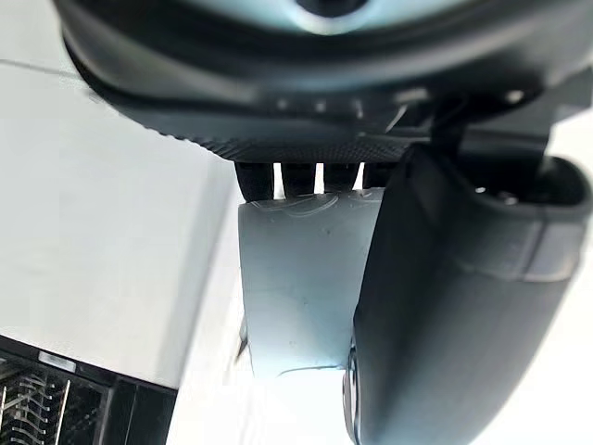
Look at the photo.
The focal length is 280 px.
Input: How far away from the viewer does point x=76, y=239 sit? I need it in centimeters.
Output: 37.6 centimeters
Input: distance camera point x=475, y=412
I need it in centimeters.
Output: 5.4 centimeters
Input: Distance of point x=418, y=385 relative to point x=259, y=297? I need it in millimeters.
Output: 51 millimeters
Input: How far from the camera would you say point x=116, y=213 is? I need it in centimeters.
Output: 37.3 centimeters
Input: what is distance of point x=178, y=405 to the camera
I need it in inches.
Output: 12.4 inches
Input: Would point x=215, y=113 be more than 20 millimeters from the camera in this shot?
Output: Yep
